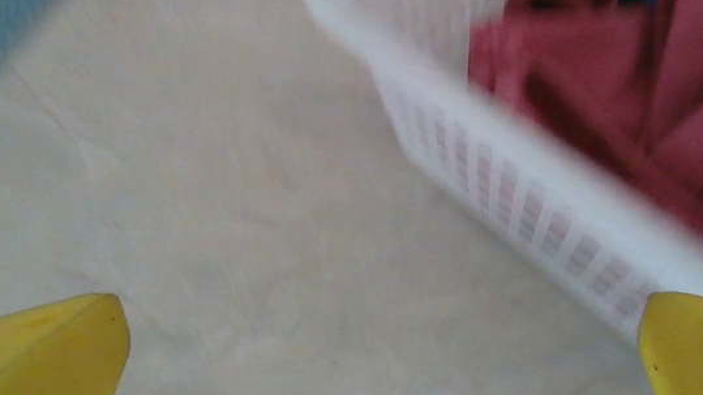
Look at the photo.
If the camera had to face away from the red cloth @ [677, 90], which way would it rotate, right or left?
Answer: Left.
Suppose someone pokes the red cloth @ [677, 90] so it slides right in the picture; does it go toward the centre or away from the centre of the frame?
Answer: Away from the centre.
